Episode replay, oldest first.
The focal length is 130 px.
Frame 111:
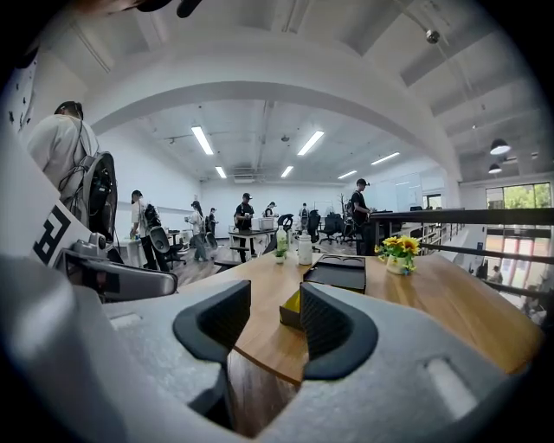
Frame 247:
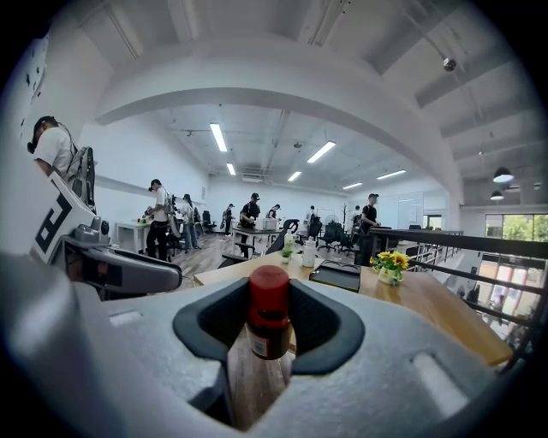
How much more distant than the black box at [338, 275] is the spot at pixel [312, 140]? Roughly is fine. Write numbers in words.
Three hundred eleven centimetres
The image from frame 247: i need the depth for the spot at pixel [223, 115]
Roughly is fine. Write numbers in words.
Two hundred fifty-five centimetres
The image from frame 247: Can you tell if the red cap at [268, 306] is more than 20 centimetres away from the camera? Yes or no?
No
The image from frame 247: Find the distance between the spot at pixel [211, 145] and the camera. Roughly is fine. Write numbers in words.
Three hundred eighty centimetres
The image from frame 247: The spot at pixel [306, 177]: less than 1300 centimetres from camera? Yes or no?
Yes
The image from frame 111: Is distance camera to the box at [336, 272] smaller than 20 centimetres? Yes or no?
No
